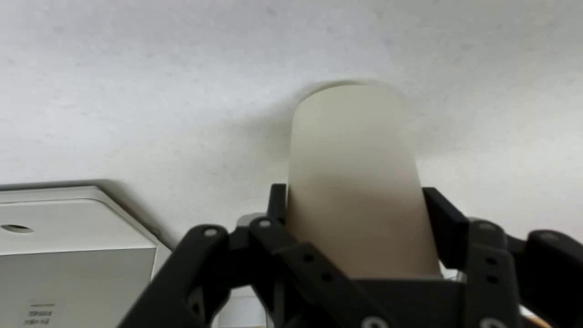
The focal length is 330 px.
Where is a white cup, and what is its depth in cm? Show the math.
Location: (355, 159)
Endpoints: (289, 202), (418, 176)
Span in the image = √((418 − 289)² + (202 − 176)²) = 132 px
True span ≈ 5.5 cm
Distance = focal length × true span / span in the image = 330 × 5.5 / 132 = 13.8 cm
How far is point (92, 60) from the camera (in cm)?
15.4
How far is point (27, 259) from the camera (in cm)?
30.4
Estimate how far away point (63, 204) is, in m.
0.223
